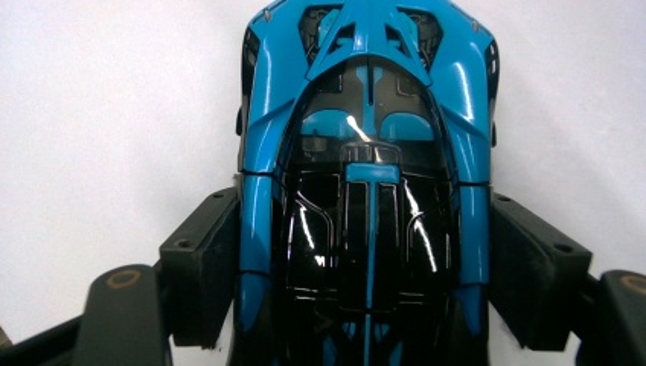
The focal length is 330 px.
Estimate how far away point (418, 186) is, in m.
0.072
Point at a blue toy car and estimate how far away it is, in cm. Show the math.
Pixel: (366, 131)
Edge pixels: (241, 180), (488, 185)
Size in pixels = sqrt((488 - 241)^2 + (185 - 180)^2) = 247 px
Physical size: about 5.4 cm
Depth = focal length * physical size / size in pixels = 330 * 5.4 / 247 = 7.2 cm
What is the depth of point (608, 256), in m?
0.108
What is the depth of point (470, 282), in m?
0.071
